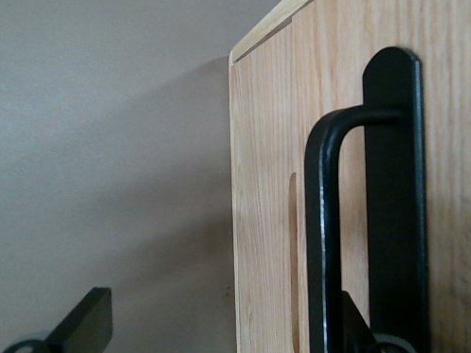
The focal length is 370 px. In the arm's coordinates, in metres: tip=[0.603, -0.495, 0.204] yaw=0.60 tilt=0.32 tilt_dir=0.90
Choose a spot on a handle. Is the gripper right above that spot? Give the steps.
Handle: pixel (326, 248)
Where the gripper would land: (167, 200)
Error right in the image: about 0.023 m
Error up in the image: about 0.028 m (measured in the arm's xy plane; from this camera angle, the point appears below the landing spot)
Image right, in the arm's axes = (cos(yaw), sin(yaw)) = (cos(0.60), sin(0.60)) = (0.825, 0.565)
Image up, in the arm's axes = (-sin(yaw), cos(yaw)) = (-0.565, 0.825)
Move = error right * image right + error up * image up = 0.023 * (0.825, 0.565) + 0.028 * (-0.565, 0.825) = (0.003, 0.036) m
Target = tip + move = (0.603, -0.495) + (0.003, 0.036) = (0.606, -0.459) m
Distance to move = sqrt(0.003^2 + 0.036^2) = 0.036 m
Lined up (within 0.02 m)? 0.036 >= 0.02, so no
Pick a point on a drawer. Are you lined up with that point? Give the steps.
Drawer: pixel (264, 239)
Where the gripper would land: (167, 200)
Error right in the image: about 0.065 m
Error up in the image: about -0.019 m
Image right, in the arm's axes = (cos(yaw), sin(yaw)) = (cos(0.60), sin(0.60)) = (0.825, 0.565)
Image up, in the arm's axes = (-sin(yaw), cos(yaw)) = (-0.565, 0.825)
Move = error right * image right + error up * image up = 0.065 * (0.825, 0.565) + (-0.019) * (-0.565, 0.825) = (0.064, 0.021) m
Target = tip + move = (0.603, -0.495) + (0.064, 0.021) = (0.667, -0.474) m
Distance to move = sqrt(0.064^2 + 0.021^2) = 0.067 m
Lined up (within 0.02 m)? 0.067 >= 0.02, so no
